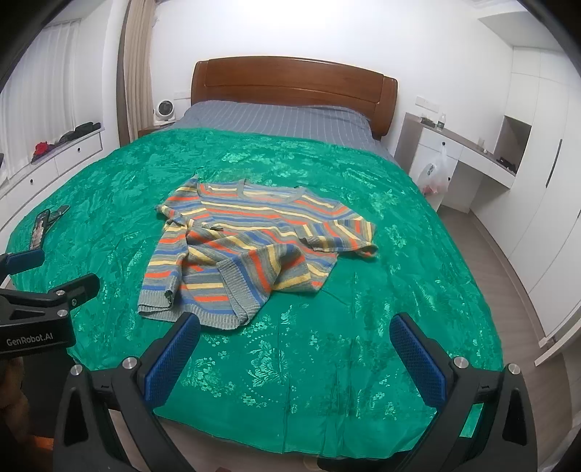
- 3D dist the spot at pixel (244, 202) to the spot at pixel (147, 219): 0.24 metres
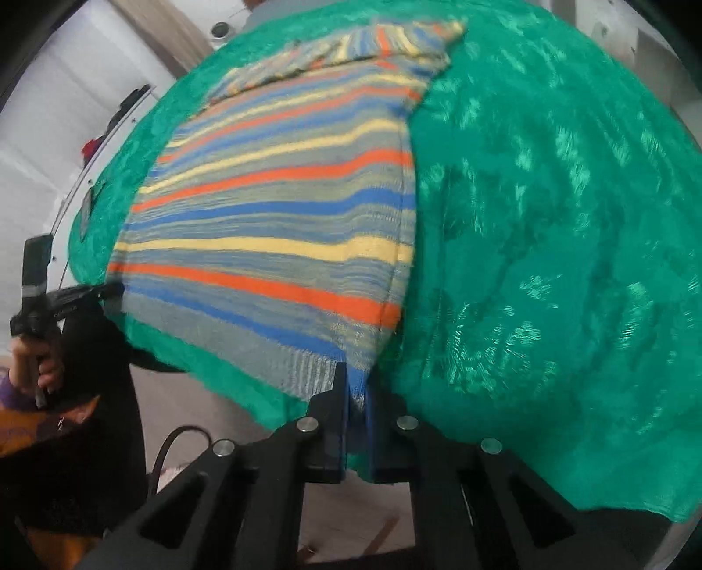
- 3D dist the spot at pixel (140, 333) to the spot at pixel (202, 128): 0.23 metres
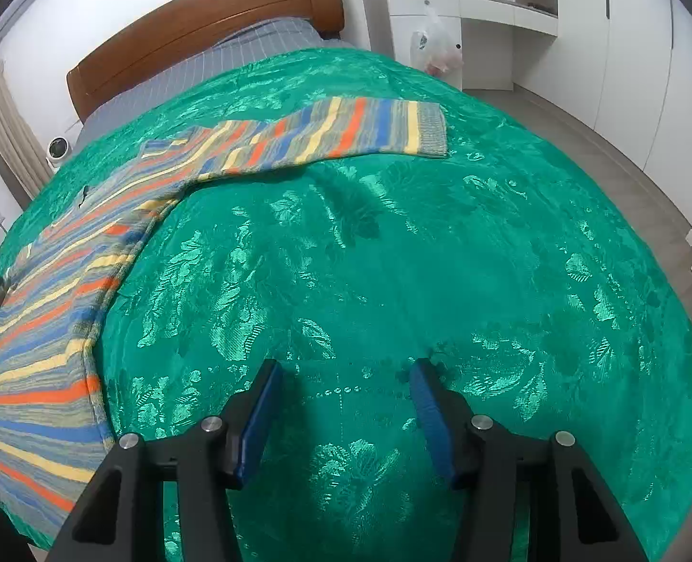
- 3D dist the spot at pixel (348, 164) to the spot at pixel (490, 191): 0.10 metres
